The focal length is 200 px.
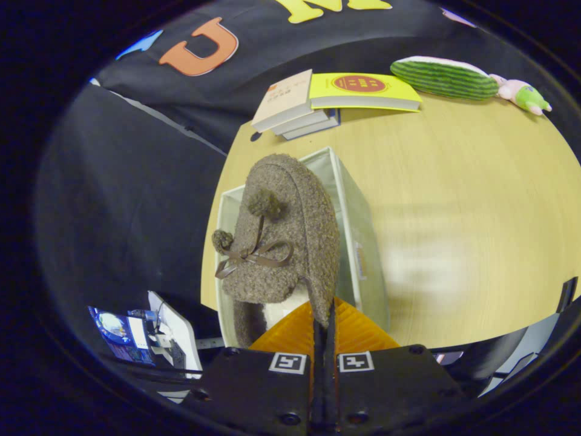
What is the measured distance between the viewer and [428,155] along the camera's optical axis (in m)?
0.298

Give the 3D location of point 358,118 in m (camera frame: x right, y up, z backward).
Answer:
(0.172, 0.313, -0.440)

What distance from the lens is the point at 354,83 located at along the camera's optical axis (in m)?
0.360

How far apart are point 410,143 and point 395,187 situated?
0.135 metres

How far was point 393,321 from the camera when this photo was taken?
9.49 inches

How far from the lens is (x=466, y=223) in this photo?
22.0 centimetres

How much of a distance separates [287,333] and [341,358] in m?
0.041

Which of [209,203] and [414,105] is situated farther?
[209,203]

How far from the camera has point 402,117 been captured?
1.195ft

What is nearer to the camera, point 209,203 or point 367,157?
point 367,157

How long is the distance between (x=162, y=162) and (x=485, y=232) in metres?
1.196

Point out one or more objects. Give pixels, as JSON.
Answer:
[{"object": "brown shoe", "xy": [285, 236]}, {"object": "open box", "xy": [362, 242]}]

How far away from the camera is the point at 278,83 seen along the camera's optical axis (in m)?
0.530

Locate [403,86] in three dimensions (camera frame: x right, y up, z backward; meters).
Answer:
(0.281, 0.416, -0.333)

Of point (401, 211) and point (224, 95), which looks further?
point (224, 95)

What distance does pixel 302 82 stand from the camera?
0.432 meters

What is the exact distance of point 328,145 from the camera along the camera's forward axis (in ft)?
1.499

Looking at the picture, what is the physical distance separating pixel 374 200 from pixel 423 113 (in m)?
0.318
